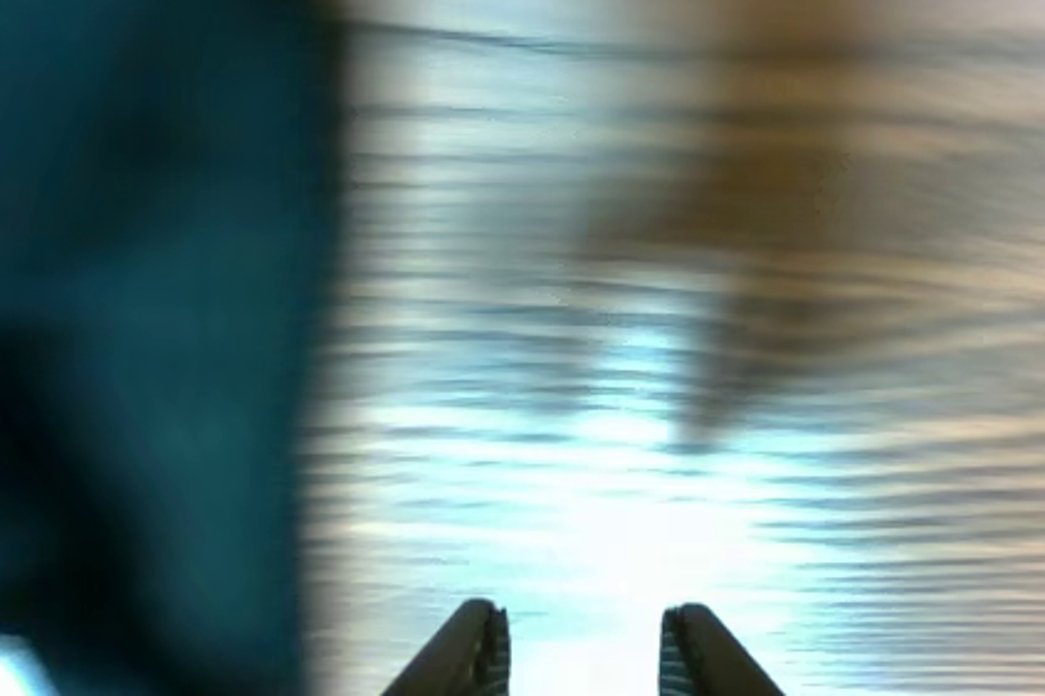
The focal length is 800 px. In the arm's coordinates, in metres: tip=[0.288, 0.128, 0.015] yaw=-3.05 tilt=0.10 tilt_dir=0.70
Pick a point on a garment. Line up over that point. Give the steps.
Garment: pixel (70, 171)
Spot straight below the gripper: (595, 507)
Error right in the picture: about -0.068 m
Error up in the picture: about 0.048 m
Picture right, in the arm's axes = (cos(yaw), sin(yaw)) = (cos(-3.05), sin(-3.05)) = (-0.996, -0.091)
Picture up, in the arm's axes = (-sin(yaw), cos(yaw)) = (0.091, -0.996)
Move = error right * picture right + error up * picture up = -0.068 * (-0.996, -0.091) + 0.048 * (0.091, -0.996) = (0.072, -0.042) m
Goal = tip + move = (0.288, 0.128) + (0.072, -0.042) = (0.360, 0.086) m
Length of the move = sqrt(0.072^2 + (-0.042)^2) = 0.083 m
Lined up to begin with (within 0.02 m)? 0.083 >= 0.02, so no
